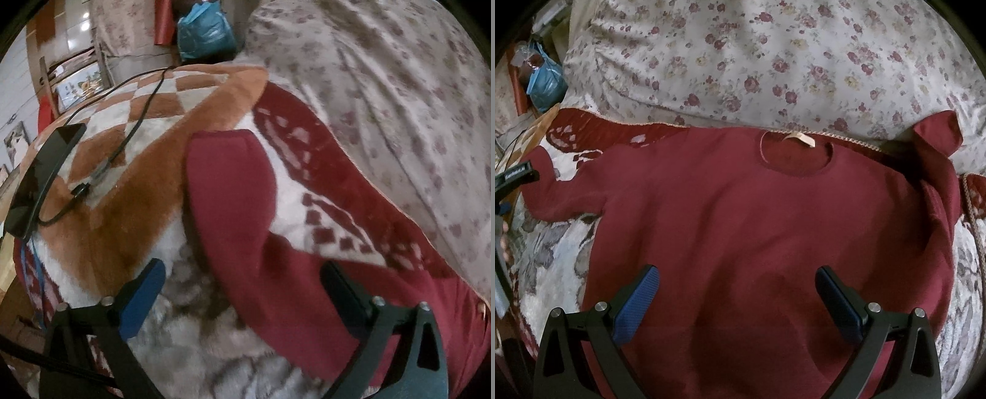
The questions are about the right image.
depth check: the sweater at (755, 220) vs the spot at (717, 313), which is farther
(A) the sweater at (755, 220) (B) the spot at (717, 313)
(A)
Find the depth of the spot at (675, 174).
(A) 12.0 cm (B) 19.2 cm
(B)
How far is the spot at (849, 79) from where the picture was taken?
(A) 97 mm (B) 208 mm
(B)
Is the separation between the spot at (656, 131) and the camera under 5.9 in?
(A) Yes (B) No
(B)
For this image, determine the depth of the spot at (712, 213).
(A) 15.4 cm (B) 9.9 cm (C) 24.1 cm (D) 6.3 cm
(A)
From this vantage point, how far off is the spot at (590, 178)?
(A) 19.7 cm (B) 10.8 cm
(A)
